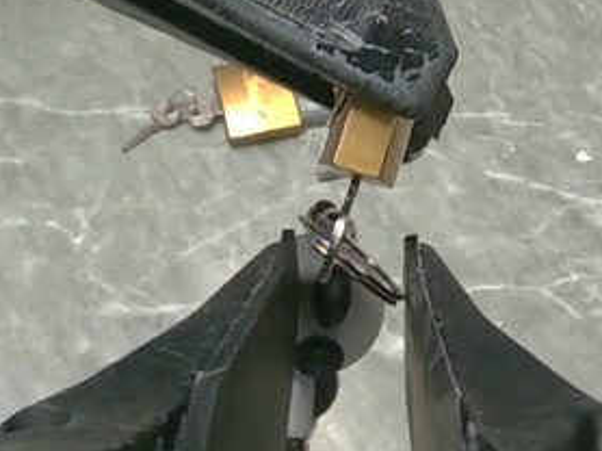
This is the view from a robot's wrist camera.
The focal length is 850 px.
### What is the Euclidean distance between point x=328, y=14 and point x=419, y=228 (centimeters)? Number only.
40

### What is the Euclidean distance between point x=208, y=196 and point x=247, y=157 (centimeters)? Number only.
4

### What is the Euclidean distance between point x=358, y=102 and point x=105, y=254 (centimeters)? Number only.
40

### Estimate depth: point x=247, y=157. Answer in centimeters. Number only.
54

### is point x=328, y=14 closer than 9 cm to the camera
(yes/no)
No.

